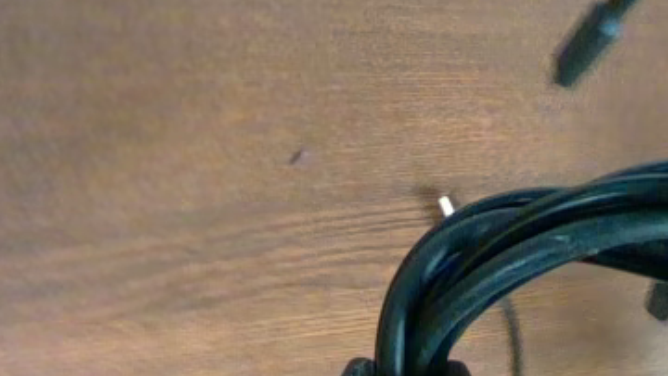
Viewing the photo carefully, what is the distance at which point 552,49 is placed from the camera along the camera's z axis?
14.05 inches

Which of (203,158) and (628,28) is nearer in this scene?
(203,158)

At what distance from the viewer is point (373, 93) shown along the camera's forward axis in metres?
0.33

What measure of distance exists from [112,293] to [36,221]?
0.156ft

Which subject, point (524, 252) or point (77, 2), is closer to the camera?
point (524, 252)

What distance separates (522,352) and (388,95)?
15.6 centimetres

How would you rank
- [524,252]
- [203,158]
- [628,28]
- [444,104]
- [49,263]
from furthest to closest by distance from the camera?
[628,28]
[444,104]
[203,158]
[49,263]
[524,252]

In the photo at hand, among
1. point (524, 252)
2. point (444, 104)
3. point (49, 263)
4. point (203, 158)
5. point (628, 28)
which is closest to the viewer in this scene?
point (524, 252)

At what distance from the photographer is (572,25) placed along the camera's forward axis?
36.4 centimetres

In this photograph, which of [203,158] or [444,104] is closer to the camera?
[203,158]

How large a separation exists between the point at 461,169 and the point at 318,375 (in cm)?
13.1

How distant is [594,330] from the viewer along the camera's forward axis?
1.026ft

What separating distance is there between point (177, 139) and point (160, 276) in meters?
0.07

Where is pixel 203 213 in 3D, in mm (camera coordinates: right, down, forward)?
(-61, 12, 303)

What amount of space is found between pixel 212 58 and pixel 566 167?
206mm

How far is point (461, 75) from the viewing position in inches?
13.49

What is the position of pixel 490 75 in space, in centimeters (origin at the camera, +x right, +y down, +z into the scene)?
(9.3, -6.7, 34.6)

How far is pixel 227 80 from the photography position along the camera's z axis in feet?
1.06

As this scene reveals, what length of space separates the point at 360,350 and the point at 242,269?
69 millimetres

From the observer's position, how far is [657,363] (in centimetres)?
31.2

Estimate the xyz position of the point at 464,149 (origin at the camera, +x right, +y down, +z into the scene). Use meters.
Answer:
(0.074, -0.022, 0.330)

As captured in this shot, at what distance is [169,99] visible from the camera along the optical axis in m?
0.32

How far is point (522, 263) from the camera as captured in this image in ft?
0.27
